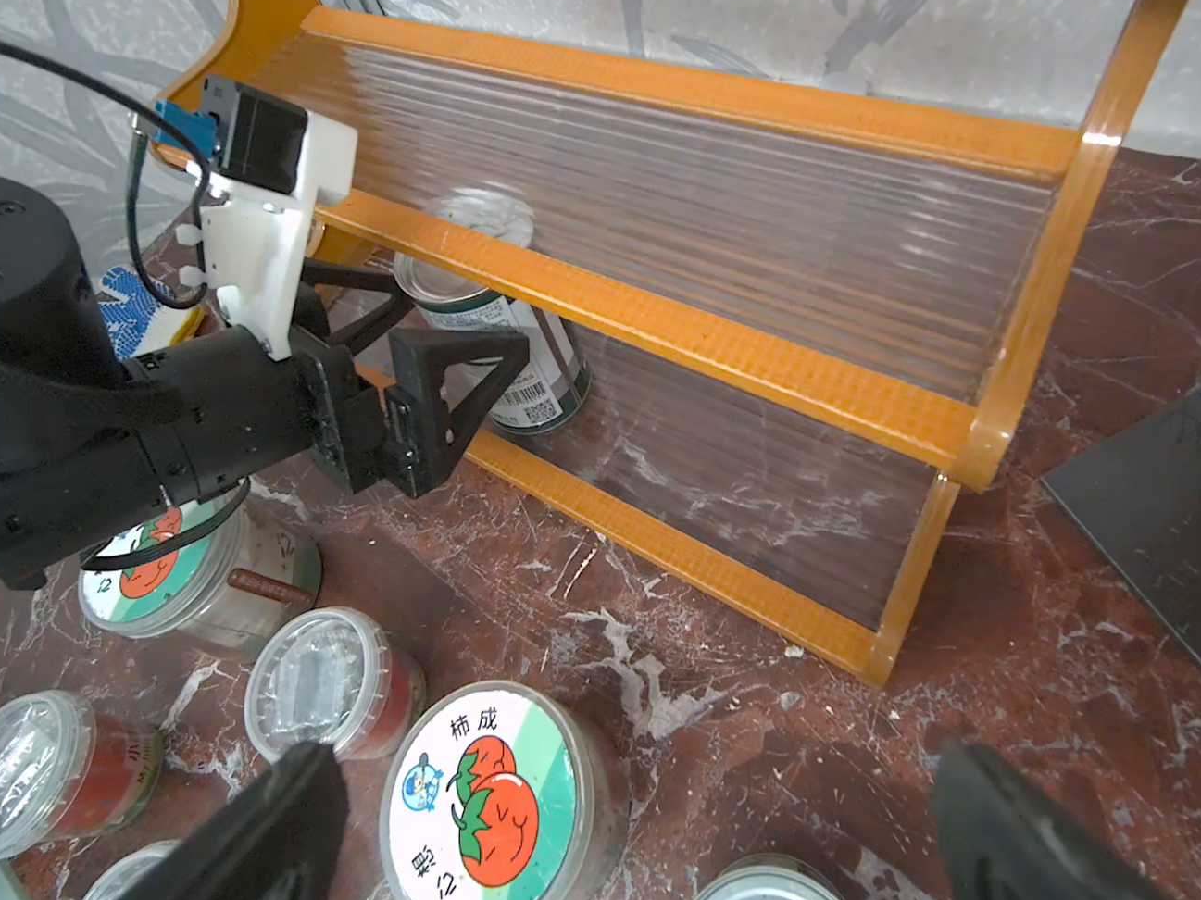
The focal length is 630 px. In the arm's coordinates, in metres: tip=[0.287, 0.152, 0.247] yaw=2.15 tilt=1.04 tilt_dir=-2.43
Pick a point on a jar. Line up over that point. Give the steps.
Jar: at (504, 814)
Going straight down, the gripper lands at: (746, 814)
Gap right in the image ≈ -0.085 m
Gap up in the image ≈ -0.003 m
Image right, in the arm's axes = (cos(yaw), sin(yaw)) = (cos(2.15), sin(2.15)) = (-0.547, 0.837)
Image up, in the arm's axes = (-sin(yaw), cos(yaw)) = (-0.837, -0.547)
Move = gap right · image right + gap up · image up = -0.085 · (-0.547, 0.837) + (-0.003) · (-0.837, -0.547) = (0.049, -0.070) m
Goal = tip + move = (0.287, 0.152) + (0.049, -0.070) = (0.336, 0.082) m
Length of the move = √(0.049² + (-0.070)²) = 0.085 m
Lined up before the move (within 0.02 m)? 0.085 ≥ 0.02, so no
